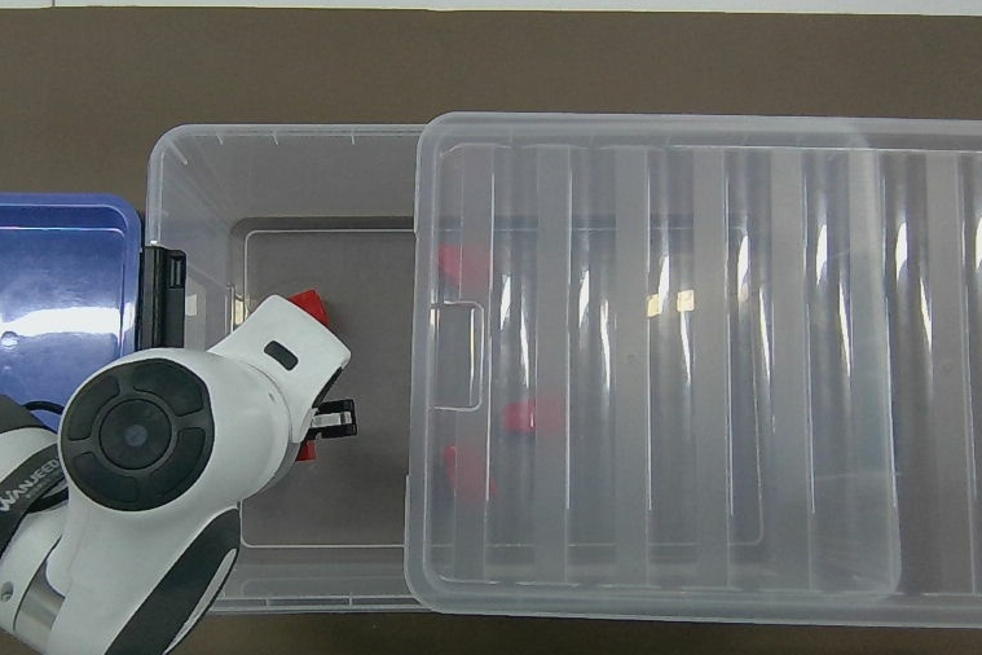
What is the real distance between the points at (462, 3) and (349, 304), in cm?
33.1
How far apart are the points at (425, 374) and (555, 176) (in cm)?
19.1
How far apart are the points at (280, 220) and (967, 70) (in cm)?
70.5
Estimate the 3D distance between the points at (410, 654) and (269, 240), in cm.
42.3
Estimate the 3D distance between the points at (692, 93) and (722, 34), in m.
0.07
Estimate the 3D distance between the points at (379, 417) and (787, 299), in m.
0.38
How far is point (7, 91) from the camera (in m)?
0.89
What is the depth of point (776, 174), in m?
0.70
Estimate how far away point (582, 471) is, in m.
0.67
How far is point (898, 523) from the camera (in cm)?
66.9
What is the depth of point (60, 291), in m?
0.86
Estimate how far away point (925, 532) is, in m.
0.66
